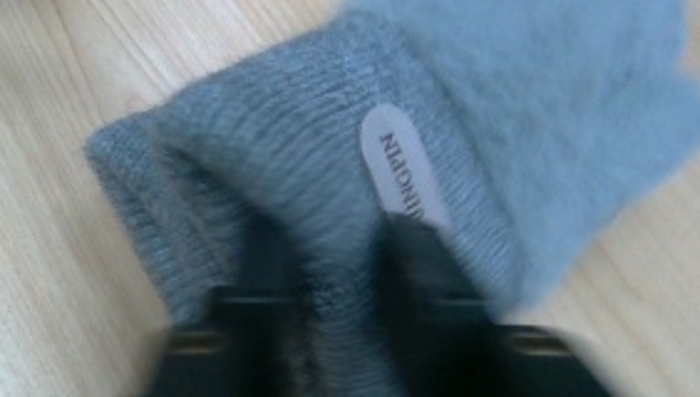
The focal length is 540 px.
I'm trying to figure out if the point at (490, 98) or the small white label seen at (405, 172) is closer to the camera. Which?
small white label seen at (405, 172)

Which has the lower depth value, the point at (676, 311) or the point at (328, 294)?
point at (328, 294)

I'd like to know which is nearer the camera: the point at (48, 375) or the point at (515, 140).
point at (48, 375)

